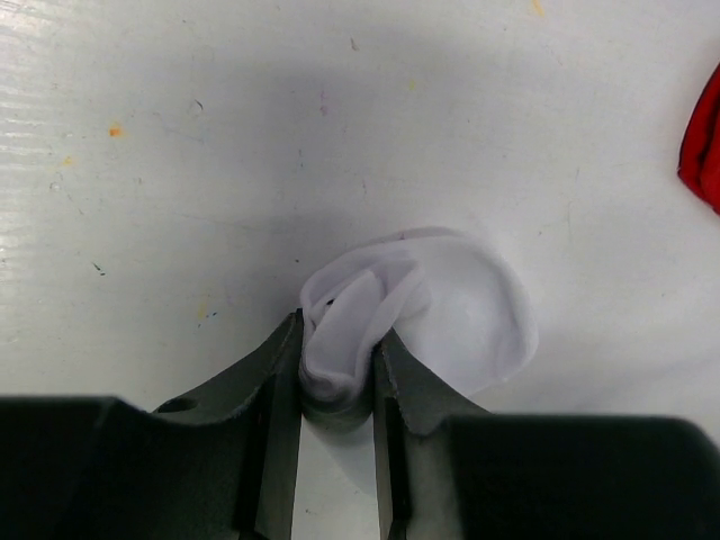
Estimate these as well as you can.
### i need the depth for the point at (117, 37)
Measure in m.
Around 0.106 metres.

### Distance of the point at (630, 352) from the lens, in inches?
About 10.7 inches.

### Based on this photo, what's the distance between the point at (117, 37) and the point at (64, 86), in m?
I get 0.017 metres.

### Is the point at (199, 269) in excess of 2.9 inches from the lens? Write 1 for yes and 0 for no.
1

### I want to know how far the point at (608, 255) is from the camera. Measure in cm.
Close to 22.5 centimetres.

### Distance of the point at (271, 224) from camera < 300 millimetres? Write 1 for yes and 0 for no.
1

